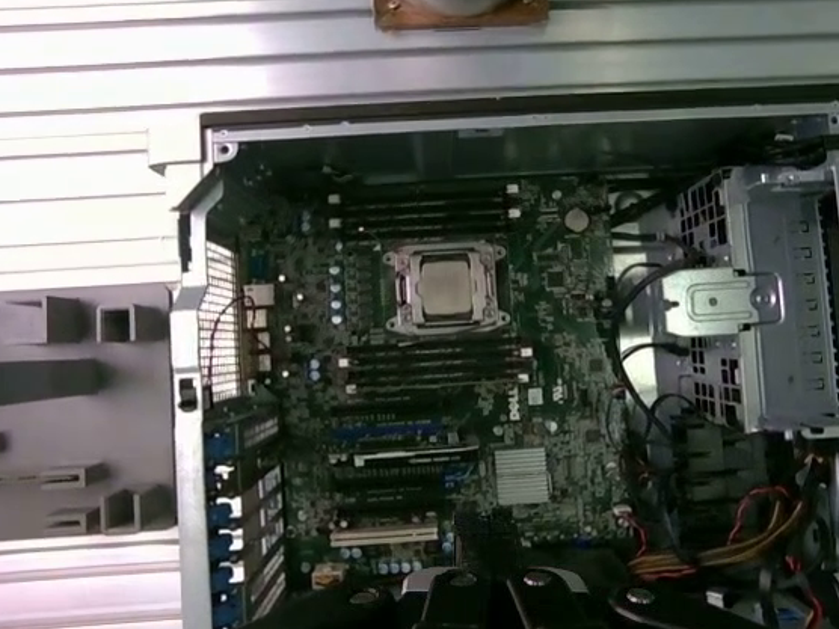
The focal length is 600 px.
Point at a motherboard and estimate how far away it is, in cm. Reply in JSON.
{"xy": [429, 331], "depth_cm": 49.9}
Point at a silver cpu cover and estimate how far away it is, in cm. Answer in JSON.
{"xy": [445, 281], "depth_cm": 49.6}
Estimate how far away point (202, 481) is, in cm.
34.6
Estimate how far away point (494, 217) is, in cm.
50.5
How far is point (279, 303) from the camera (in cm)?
49.7
